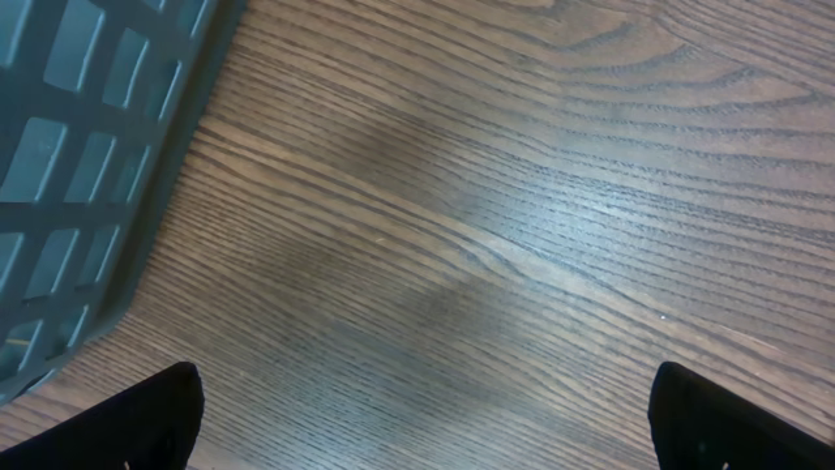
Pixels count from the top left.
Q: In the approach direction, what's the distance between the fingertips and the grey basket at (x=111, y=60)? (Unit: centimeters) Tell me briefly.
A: Roughly 8 centimeters ahead of the tips.
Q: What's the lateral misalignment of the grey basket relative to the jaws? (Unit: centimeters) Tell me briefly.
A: 10 centimeters to the left or so.
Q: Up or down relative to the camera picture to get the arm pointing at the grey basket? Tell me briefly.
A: Up in the wrist-cam view.
